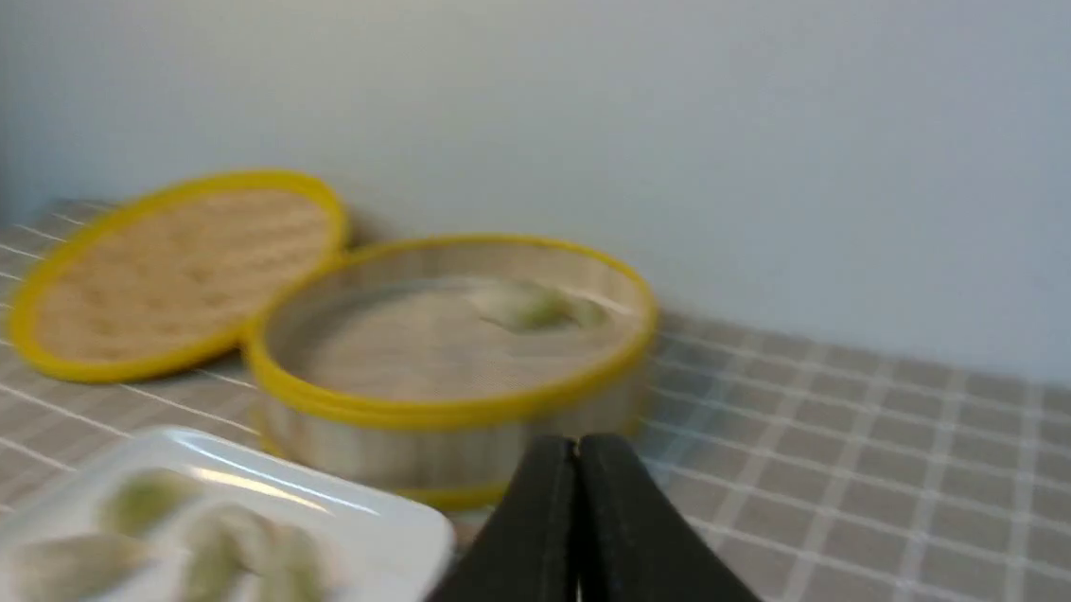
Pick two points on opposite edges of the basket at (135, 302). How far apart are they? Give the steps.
Actual size ≈ 21.5 cm
Edges: (17, 349), (339, 206)
Size in the image = √((339 − 17)² + (349 − 206)²) = 352 px
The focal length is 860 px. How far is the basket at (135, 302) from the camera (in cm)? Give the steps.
Depth = focal length × actual size ÷ size in the image = 860 × 21.5 ÷ 352 = 52.5 cm
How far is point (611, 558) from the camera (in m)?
0.09
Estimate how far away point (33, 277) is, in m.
0.54
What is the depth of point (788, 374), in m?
0.49
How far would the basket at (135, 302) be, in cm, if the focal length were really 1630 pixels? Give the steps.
Depth = focal length × actual size ÷ size in the image = 1630 × 21.5 ÷ 352 = 99.6 cm
